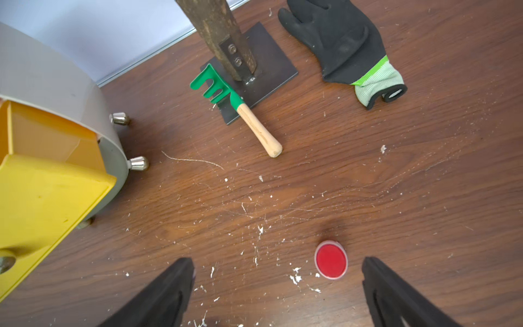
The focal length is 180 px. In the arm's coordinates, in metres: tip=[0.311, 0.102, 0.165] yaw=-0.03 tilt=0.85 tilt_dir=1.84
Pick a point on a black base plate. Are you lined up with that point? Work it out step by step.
Black base plate: pixel (274, 72)
Going straight down, the gripper lands at: (306, 248)
Gap right in the picture ≈ -0.037 m
Gap up in the picture ≈ 0.261 m
Picture right, in the arm's axes = (cos(yaw), sin(yaw)) = (cos(-0.03), sin(-0.03)) = (1.000, -0.030)
Picture up, in the arm's axes = (-sin(yaw), cos(yaw)) = (0.030, 1.000)
Move = gap right * picture right + gap up * picture up = -0.037 * (1.000, -0.030) + 0.261 * (0.030, 1.000) = (-0.029, 0.262) m
Goal = tip + move = (0.311, 0.102) + (-0.029, 0.262) = (0.282, 0.364) m
Distance to move = sqrt((-0.029)^2 + 0.262^2) = 0.264 m
Lined up (within 0.02 m)? 0.264 >= 0.02, so no
